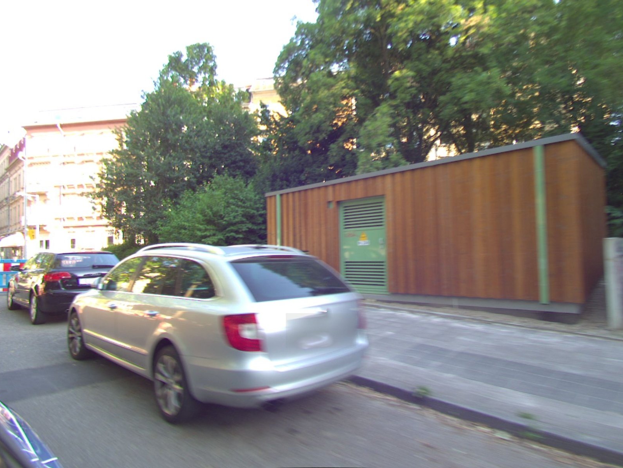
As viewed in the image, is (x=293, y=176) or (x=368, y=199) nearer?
(x=368, y=199)

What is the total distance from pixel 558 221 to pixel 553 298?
1259 millimetres

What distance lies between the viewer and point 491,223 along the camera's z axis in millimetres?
7142

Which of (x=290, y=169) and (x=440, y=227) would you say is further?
(x=290, y=169)

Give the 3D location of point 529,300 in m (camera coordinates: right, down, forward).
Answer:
(3.85, 1.14, 6.72)

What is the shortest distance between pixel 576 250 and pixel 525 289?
3.34 feet

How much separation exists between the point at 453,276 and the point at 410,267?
3.09 feet

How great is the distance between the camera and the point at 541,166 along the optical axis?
21.3 feet

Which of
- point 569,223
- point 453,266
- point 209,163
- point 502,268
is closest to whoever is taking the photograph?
point 569,223

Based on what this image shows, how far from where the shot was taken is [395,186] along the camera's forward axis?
8594 mm

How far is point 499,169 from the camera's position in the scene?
7.04 m

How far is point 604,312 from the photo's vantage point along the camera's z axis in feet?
20.6

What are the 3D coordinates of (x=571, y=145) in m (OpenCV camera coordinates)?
(4.27, -1.41, 6.22)

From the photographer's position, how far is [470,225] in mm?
7402

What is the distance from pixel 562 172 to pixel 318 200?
559 centimetres

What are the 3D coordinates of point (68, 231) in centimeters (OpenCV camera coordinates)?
(-2624, -31, 4303)

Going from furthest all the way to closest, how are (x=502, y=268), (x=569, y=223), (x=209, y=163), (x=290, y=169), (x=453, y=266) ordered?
(x=209, y=163)
(x=290, y=169)
(x=453, y=266)
(x=502, y=268)
(x=569, y=223)

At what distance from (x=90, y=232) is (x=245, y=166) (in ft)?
99.4

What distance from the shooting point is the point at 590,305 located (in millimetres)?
6475

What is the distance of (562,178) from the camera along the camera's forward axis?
20.7 feet

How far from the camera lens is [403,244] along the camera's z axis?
330 inches

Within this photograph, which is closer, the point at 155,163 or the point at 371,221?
the point at 371,221

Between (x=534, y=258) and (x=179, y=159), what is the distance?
15.5 metres
